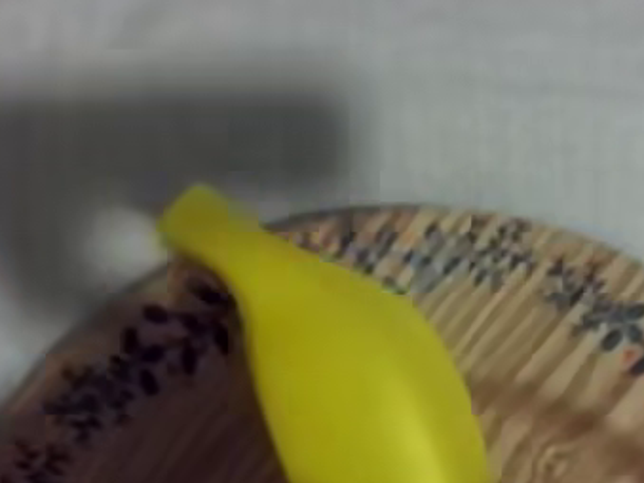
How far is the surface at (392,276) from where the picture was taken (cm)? 24.4
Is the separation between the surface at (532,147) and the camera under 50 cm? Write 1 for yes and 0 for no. 1
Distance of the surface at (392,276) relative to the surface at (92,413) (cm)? 11.1
